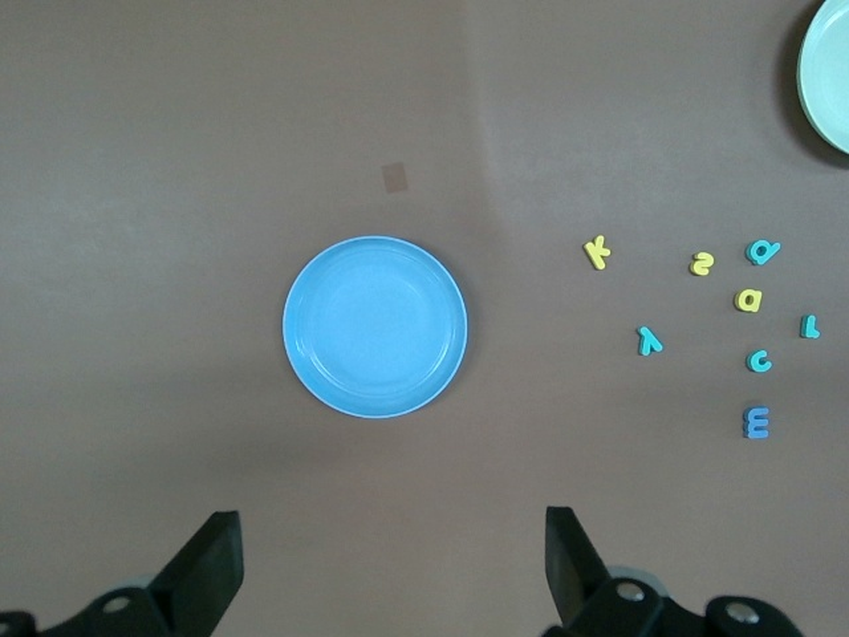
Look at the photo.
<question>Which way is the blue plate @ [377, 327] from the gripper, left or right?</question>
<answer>With respect to the fingers, the blue plate @ [377, 327] is located on the left.</answer>
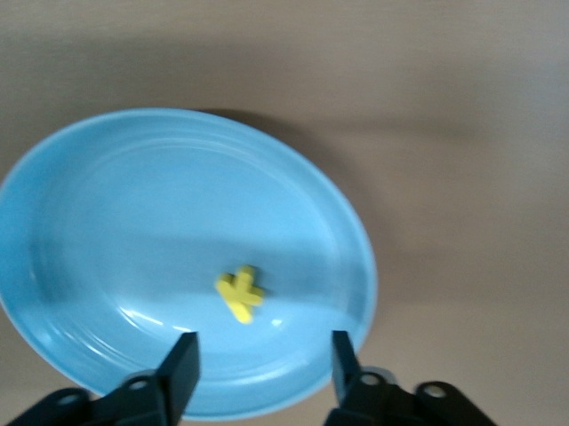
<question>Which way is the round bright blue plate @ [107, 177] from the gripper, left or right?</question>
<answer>With respect to the fingers, the round bright blue plate @ [107, 177] is located on the left.</answer>
